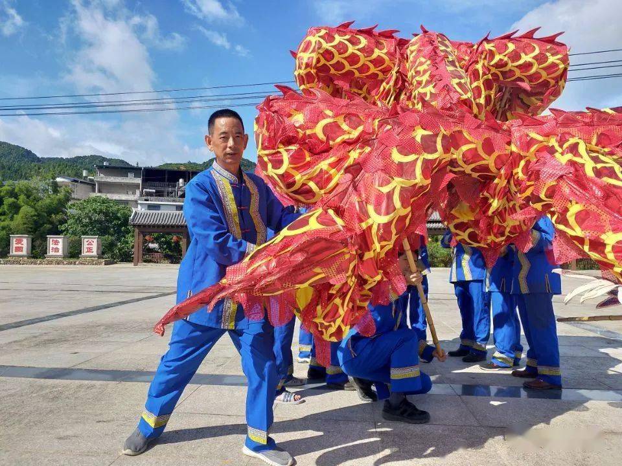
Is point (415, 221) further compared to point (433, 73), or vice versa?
point (433, 73)

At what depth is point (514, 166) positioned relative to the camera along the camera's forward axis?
1813 mm

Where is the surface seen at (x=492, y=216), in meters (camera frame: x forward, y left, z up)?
(2.08, -0.90, 0.08)

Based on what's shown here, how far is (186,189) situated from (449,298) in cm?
760

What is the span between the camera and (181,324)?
81.5 inches

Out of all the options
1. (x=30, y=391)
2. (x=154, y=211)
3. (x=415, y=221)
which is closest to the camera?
(x=415, y=221)

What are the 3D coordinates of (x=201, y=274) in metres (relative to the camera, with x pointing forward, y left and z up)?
(2.10, 0.54, -0.20)

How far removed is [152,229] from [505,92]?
69.2 feet

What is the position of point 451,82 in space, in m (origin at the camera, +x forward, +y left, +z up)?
(2.35, -0.79, 0.84)

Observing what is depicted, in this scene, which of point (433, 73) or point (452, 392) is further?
point (452, 392)

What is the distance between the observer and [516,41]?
8.45 feet

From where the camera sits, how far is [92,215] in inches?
923

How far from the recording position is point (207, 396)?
279cm

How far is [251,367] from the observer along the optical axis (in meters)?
2.01

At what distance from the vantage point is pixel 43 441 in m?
2.10

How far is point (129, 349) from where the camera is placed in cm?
408

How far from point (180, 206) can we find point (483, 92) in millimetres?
39623

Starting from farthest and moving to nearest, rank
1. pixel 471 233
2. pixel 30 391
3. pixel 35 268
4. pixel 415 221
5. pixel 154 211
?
pixel 154 211 → pixel 35 268 → pixel 30 391 → pixel 471 233 → pixel 415 221

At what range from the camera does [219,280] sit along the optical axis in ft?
6.86

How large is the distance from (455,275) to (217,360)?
7.74 feet

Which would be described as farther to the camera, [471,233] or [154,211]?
[154,211]

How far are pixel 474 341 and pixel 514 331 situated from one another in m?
0.40

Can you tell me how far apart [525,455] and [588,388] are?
4.79ft
